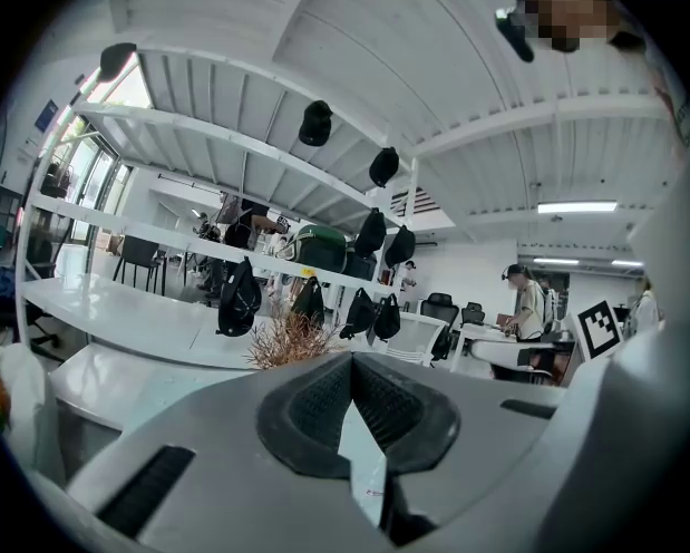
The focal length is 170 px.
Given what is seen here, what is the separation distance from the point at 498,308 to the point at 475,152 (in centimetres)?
334.0

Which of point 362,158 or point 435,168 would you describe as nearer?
point 362,158

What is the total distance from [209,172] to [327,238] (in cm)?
82.5

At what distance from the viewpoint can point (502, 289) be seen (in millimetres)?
3038

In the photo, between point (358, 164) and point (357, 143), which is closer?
point (357, 143)

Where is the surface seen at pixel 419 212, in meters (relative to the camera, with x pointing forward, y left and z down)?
(4.084, -1.987, -1.704)

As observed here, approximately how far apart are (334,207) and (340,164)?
1.461 feet

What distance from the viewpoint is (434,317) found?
207.9cm

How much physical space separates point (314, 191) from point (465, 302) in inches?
169.72

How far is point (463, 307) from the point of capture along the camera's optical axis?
3.613 m

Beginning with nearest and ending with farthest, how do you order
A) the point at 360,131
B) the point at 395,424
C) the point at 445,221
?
the point at 395,424 → the point at 360,131 → the point at 445,221

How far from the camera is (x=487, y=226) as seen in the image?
3.129 metres

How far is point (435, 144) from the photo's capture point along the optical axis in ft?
5.010

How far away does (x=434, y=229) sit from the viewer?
3758mm

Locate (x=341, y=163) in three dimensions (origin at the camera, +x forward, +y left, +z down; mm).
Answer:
(1125, 27, -856)

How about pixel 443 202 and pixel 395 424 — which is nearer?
pixel 395 424

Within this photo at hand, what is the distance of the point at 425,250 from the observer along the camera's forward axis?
4.622m

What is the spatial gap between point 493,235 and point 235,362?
5.161m

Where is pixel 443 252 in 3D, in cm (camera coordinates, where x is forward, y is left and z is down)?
(424.1, -271.6, -65.6)

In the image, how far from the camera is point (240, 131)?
0.843 meters

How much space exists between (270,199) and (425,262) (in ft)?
14.826

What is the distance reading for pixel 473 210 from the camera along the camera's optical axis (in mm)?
2765

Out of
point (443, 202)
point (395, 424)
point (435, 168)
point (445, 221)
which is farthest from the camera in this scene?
point (445, 221)
